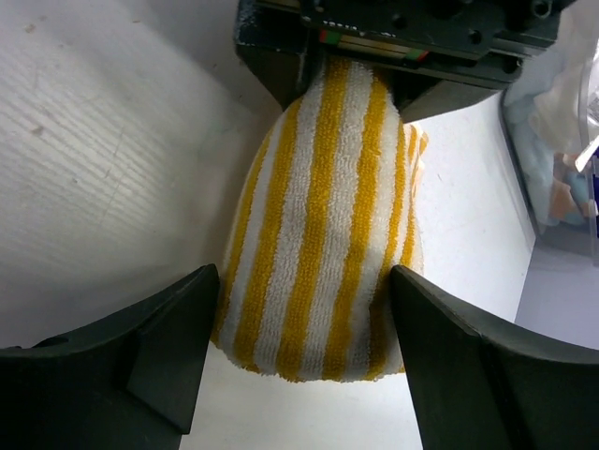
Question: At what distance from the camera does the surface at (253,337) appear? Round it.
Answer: About 13 cm.

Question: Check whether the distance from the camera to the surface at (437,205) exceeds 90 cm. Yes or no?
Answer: no

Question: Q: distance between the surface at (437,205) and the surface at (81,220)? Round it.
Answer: I'd say 29 cm.

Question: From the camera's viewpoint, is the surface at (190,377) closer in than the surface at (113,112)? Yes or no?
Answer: yes

